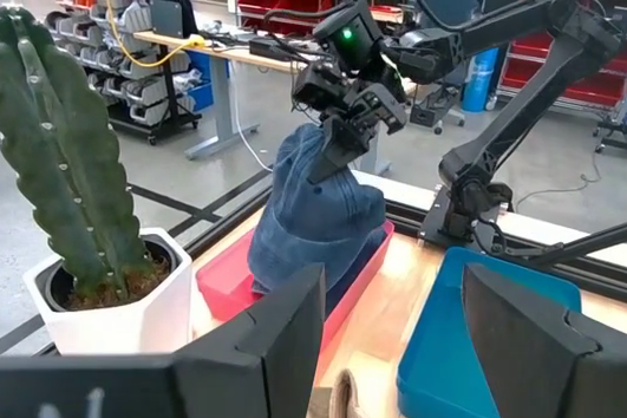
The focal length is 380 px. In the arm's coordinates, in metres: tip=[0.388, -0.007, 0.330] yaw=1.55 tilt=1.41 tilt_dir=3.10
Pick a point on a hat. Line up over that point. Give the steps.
Hat: pixel (317, 219)
Where the gripper would land: below the image
Offset right in the image ~ -0.044 m
Offset up in the image ~ 0.302 m
Image right, in the arm's axes = (cos(yaw), sin(yaw)) = (cos(1.55), sin(1.55)) = (0.021, 1.000)
Image up, in the arm's axes = (-sin(yaw), cos(yaw)) = (-1.000, 0.021)
Move = offset right * image right + offset up * image up = -0.044 * (0.021, 1.000) + 0.302 * (-1.000, 0.021) = (-0.303, -0.038) m
New position = tip + move = (0.388, -0.007) + (-0.303, -0.038) = (0.085, -0.045) m
Length of the move = sqrt((-0.303)**2 + (-0.038)**2) = 0.305 m
Lined up to begin with (within 0.02 m)? 0.305 >= 0.02, so no
